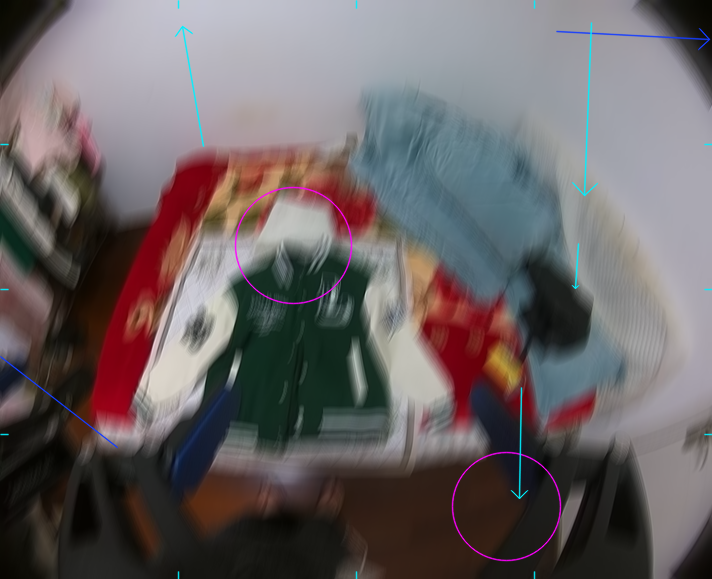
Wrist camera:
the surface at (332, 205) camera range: 1.097 m.
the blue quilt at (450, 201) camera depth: 0.906 m.
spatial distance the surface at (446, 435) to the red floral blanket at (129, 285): 1.224 m.
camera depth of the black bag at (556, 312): 0.805 m.
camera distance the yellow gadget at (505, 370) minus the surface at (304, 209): -0.157 m.
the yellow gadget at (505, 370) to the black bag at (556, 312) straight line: 0.300 m.
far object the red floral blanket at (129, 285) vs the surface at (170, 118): The surface at (170, 118).
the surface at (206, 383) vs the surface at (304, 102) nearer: The surface at (206, 383).
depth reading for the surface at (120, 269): 1.302 m.
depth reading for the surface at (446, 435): 0.680 m.
